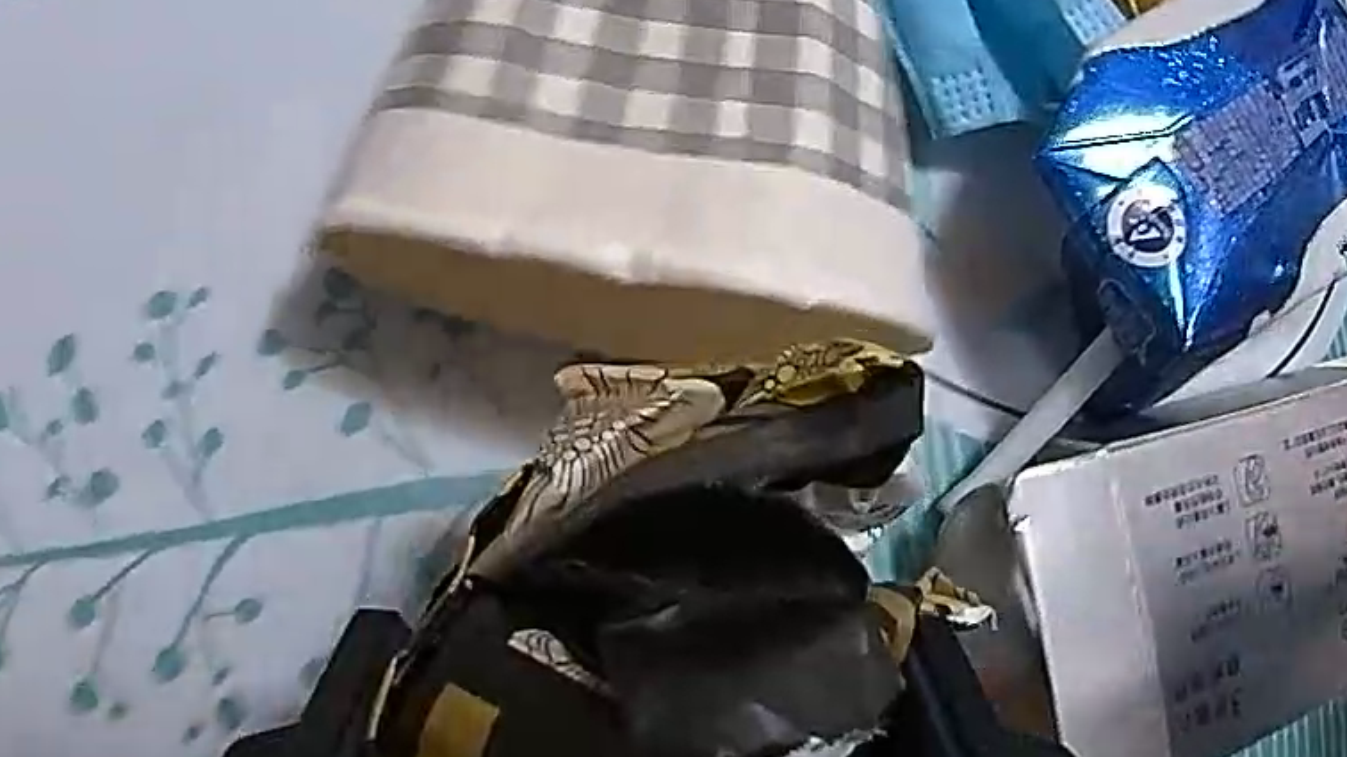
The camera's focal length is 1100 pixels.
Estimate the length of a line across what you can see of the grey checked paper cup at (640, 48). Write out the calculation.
True size ≈ 7.0 cm
Endpoints: (400, 48), (893, 48)
Apparent size = 893 − 400 = 493 px
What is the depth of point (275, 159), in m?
0.170
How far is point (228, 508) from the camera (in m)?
0.157
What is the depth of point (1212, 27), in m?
0.179
